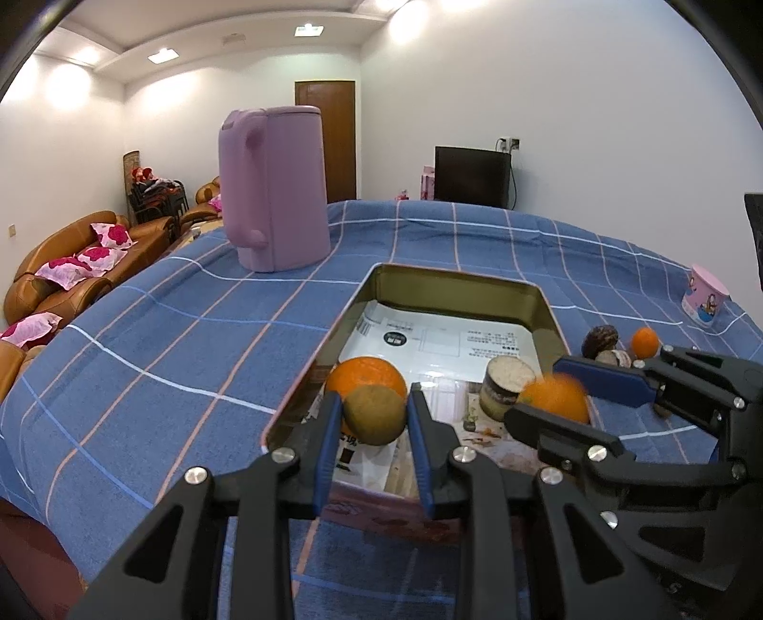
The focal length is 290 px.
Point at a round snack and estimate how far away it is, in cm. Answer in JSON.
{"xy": [375, 409], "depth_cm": 11.0}
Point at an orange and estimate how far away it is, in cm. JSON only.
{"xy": [560, 395], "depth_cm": 10.4}
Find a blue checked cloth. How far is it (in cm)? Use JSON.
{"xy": [173, 375], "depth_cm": 19.1}
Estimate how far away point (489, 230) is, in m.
0.404
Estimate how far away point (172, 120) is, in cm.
251.5
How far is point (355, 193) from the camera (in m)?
4.161
